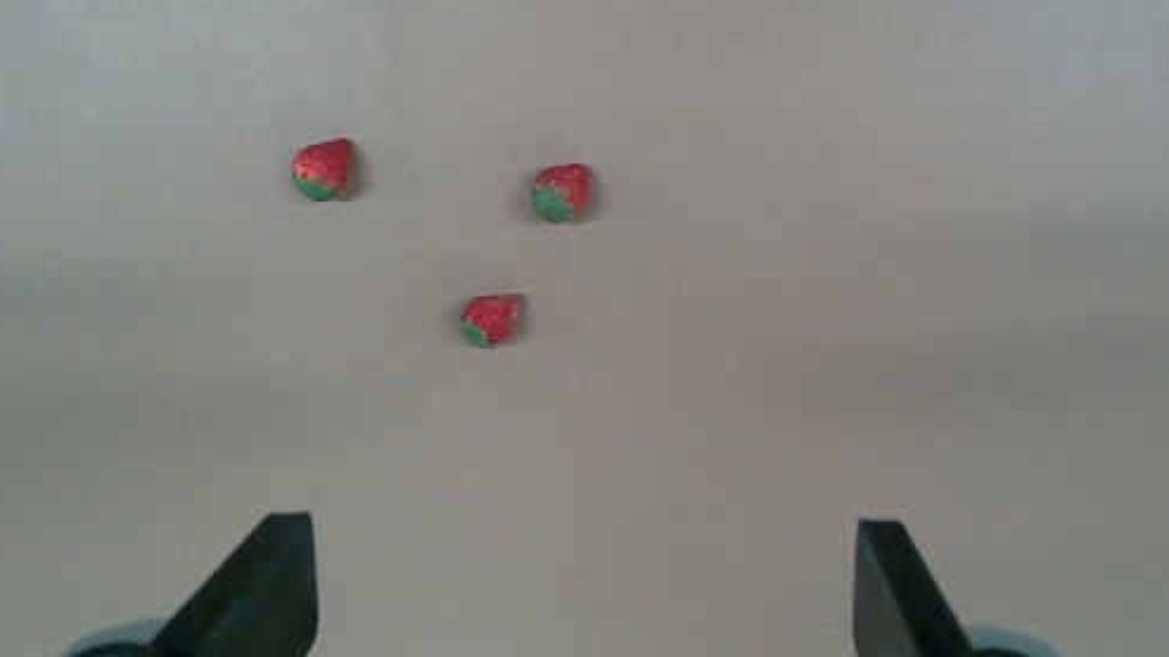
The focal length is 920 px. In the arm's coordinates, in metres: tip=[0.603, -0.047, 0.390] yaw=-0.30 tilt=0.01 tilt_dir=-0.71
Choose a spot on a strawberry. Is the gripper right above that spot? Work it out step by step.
Strawberry: pixel (563, 188)
Spot straight below the gripper: (625, 227)
Error right in the picture ≈ -0.035 m
Error up in the picture ≈ 0.026 m
Picture right, in the arm's axes = (cos(yaw), sin(yaw)) = (cos(-0.30), sin(-0.30)) = (0.955, -0.296)
Picture up, in the arm's axes = (-sin(yaw), cos(yaw)) = (0.296, 0.955)
Move = error right × picture right + error up × picture up = -0.035 × (0.955, -0.296) + 0.026 × (0.296, 0.955) = (-0.026, 0.035) m
Goal = tip + move = (0.603, -0.047) + (-0.026, 0.035) = (0.577, -0.012) m
Length of the move = √((-0.026)² + 0.035²) = 0.044 m
Lined up (within 0.02 m)? 0.044 ≥ 0.02, so no
